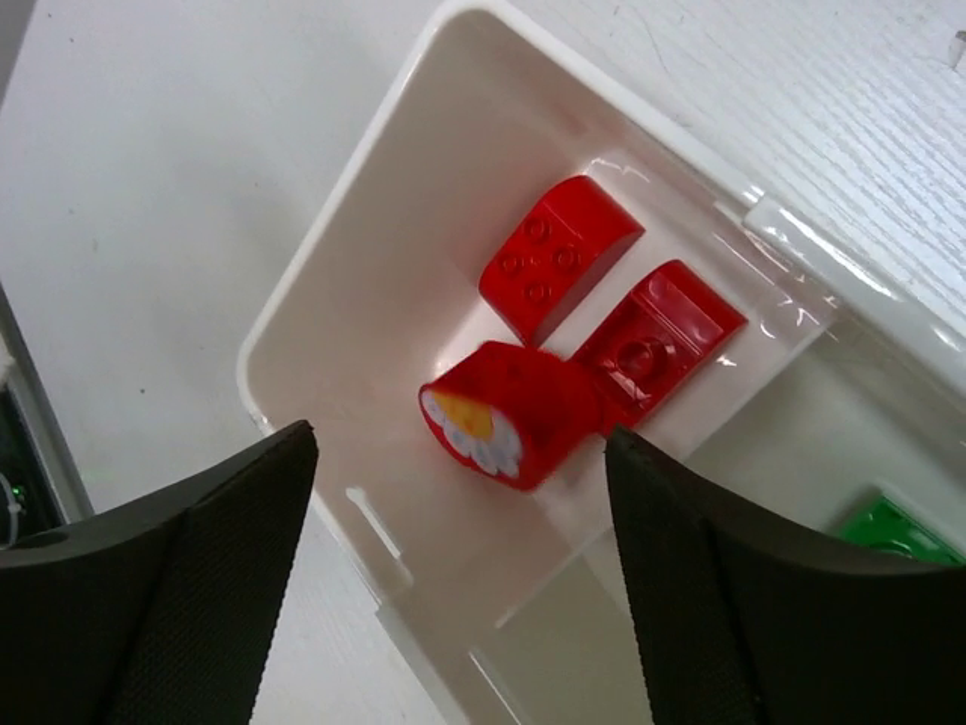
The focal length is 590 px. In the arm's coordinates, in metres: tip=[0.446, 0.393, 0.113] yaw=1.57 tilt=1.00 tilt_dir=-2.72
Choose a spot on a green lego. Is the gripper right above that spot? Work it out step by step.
Green lego: pixel (883, 527)
Going straight down, the gripper lands at: (560, 419)
Offset right in the picture ~ 0.093 m
Offset up in the picture ~ -0.027 m
Picture right, in the arm's axes = (cos(yaw), sin(yaw)) = (cos(1.57), sin(1.57)) = (0.001, 1.000)
Picture up, in the arm's axes = (-sin(yaw), cos(yaw)) = (-1.000, 0.001)
Move = offset right * picture right + offset up * picture up = 0.093 * (0.001, 1.000) + (-0.027) * (-1.000, 0.001) = (0.027, 0.093) m
Goal = tip + move = (0.446, 0.393) + (0.027, 0.093) = (0.473, 0.486) m
Distance to move = sqrt(0.027**2 + 0.093**2) = 0.097 m
Lined up (within 0.02 m)? 0.097 >= 0.02, so no
